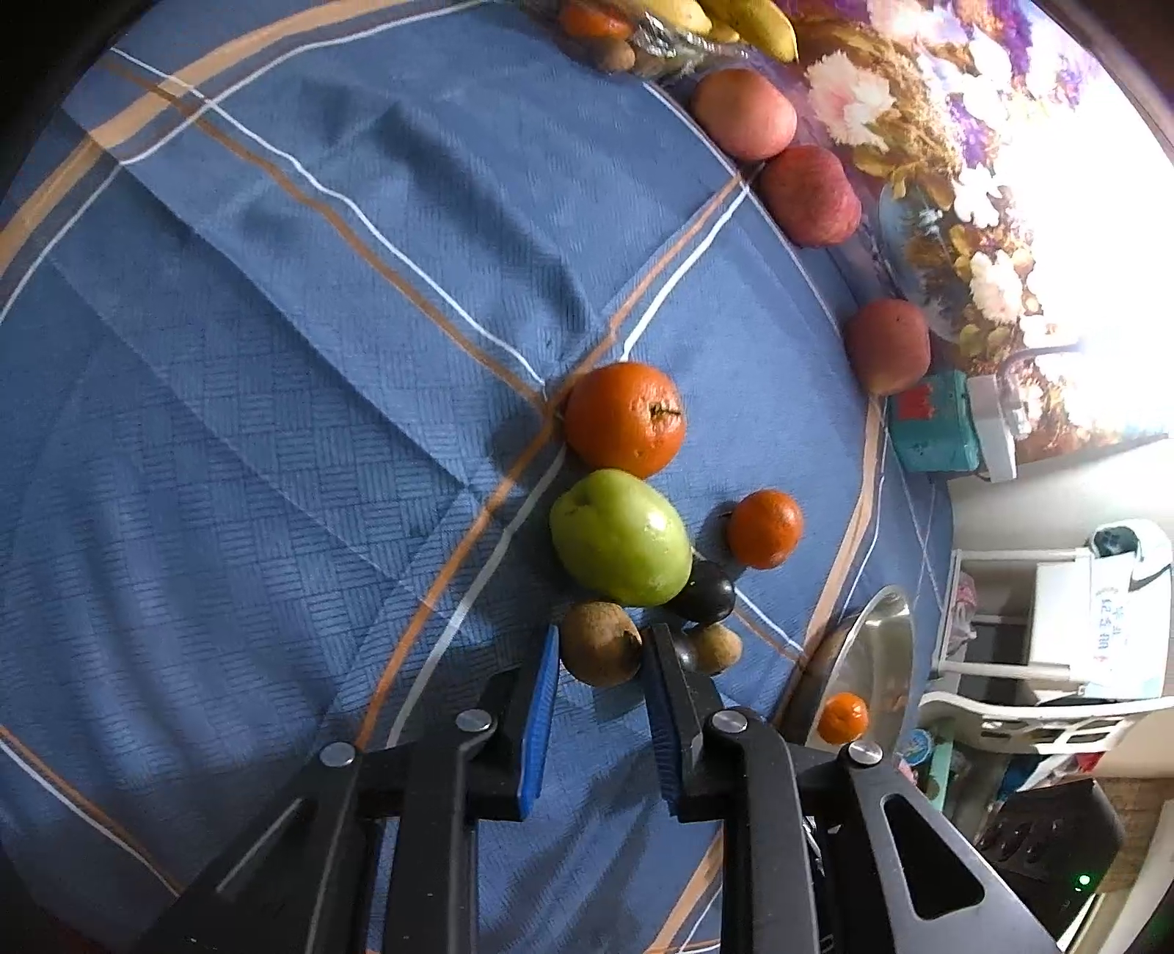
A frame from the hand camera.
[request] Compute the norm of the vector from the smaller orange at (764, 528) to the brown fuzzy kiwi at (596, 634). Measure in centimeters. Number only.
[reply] 9.5
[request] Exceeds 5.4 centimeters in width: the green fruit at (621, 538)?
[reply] no
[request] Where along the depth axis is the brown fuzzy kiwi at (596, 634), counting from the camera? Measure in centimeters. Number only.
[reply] 12.5
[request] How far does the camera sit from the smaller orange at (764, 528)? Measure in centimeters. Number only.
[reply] 18.1
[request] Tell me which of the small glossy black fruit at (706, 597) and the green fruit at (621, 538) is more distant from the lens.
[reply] small glossy black fruit
